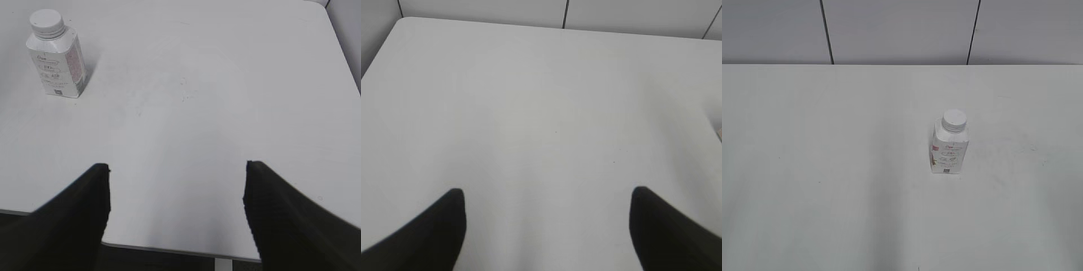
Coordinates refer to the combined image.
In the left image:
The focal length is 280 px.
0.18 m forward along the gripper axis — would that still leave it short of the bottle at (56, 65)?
Yes.
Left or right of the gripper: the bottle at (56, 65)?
For the bottle at (56, 65), it's left.
